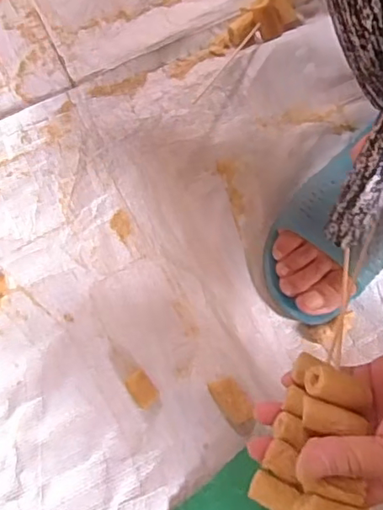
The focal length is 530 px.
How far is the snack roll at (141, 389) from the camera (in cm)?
43.1
